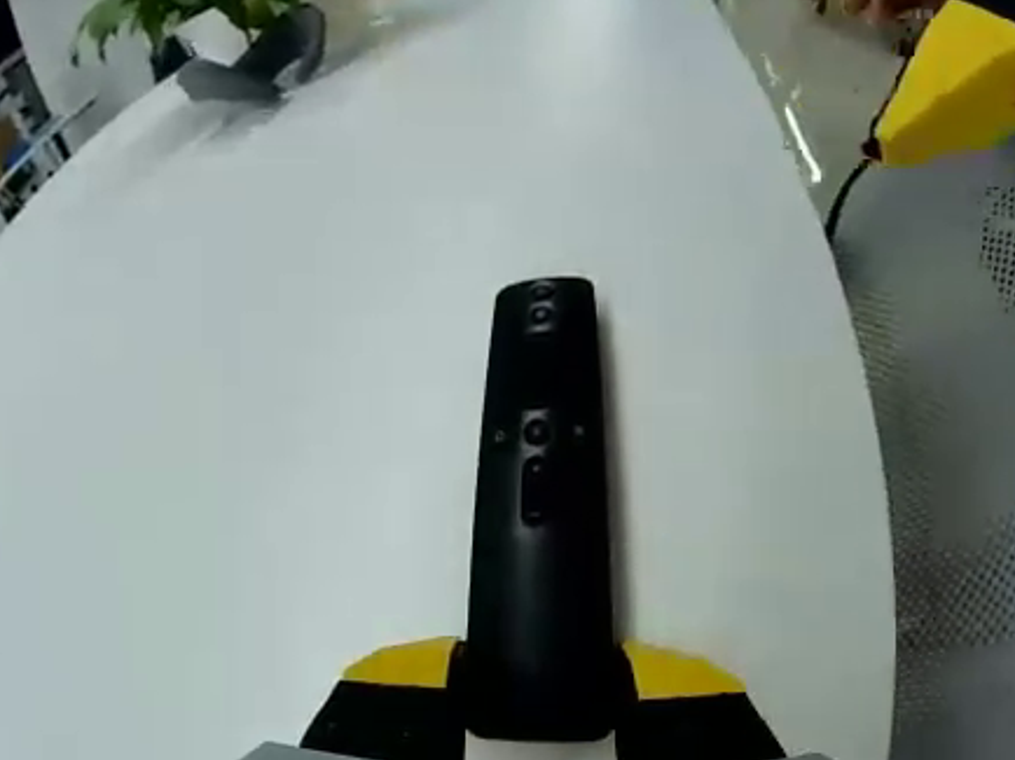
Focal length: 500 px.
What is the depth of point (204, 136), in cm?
36.1
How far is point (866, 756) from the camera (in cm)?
9.6
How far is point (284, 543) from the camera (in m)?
0.146
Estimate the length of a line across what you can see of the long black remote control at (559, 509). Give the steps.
Physical size ≈ 3.5 cm
Edge pixels: (475, 509), (606, 509)
Apparent size = 606 - 475 = 131 px
